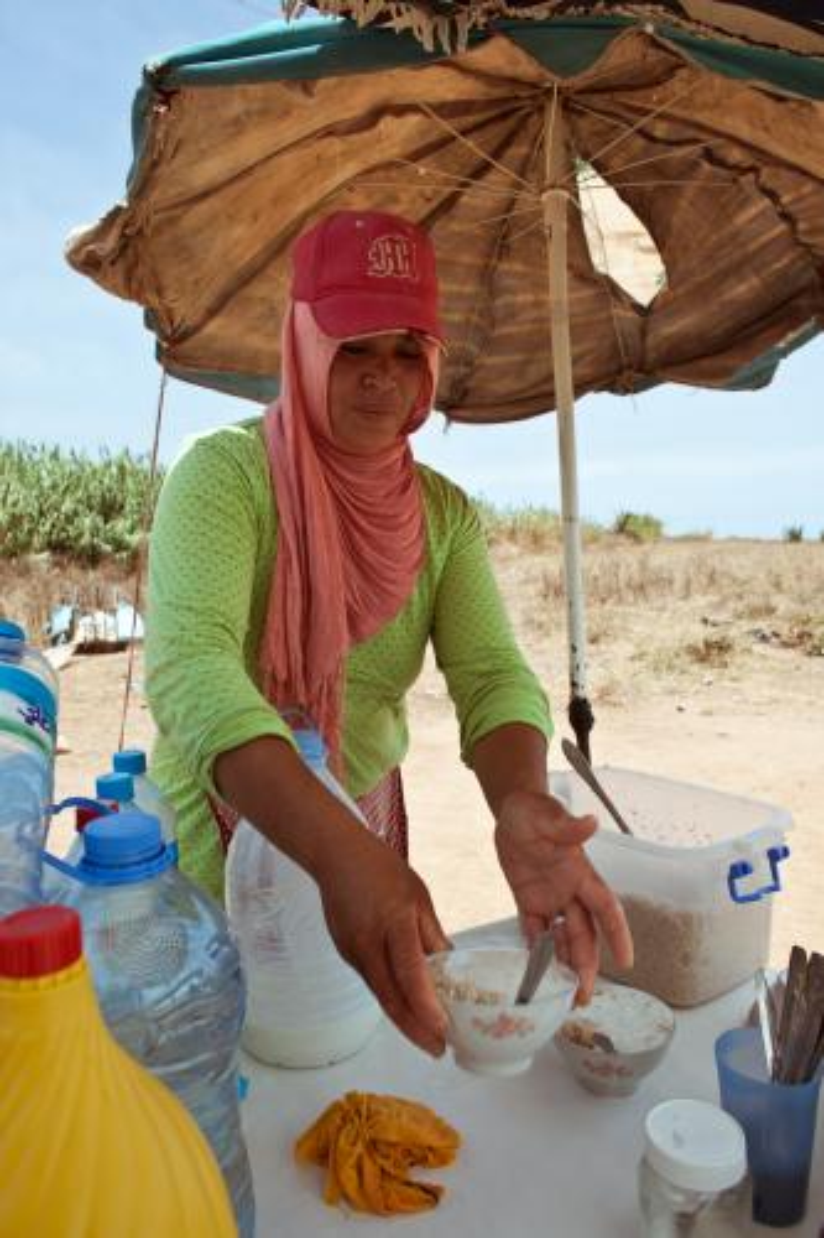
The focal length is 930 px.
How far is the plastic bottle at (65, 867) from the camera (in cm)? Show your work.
Edges: (95, 797), (42, 902)
Real size ≈ 11.0 cm
Size in pixels = √((95 - 42)² + (902 - 797)²) = 118 px
Depth = focal length × real size / size in pixels = 930 × 11.0 / 118 = 86.7 cm
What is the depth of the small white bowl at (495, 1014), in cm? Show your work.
Edges: (434, 984), (576, 984)
Real size ≈ 13.2 cm
Size in pixels = 576 - 434 = 142 px
Depth = focal length × real size / size in pixels = 930 × 13.2 / 142 = 86.5 cm
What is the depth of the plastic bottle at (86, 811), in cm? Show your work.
Edges: (64, 858), (134, 792)
Real size ≈ 10.3 cm
Size in pixels = √((134 - 64)² + (858 - 792)²) = 96 px
Depth = focal length × real size / size in pixels = 930 × 10.3 / 96 = 99.8 cm
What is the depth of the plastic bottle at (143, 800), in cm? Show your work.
Edges: (127, 748), (169, 842)
Real size ≈ 14.0 cm
Size in pixels = √((169 - 127)² + (842 - 748)²) = 103 px
Depth = focal length × real size / size in pixels = 930 × 14.0 / 103 = 126.4 cm
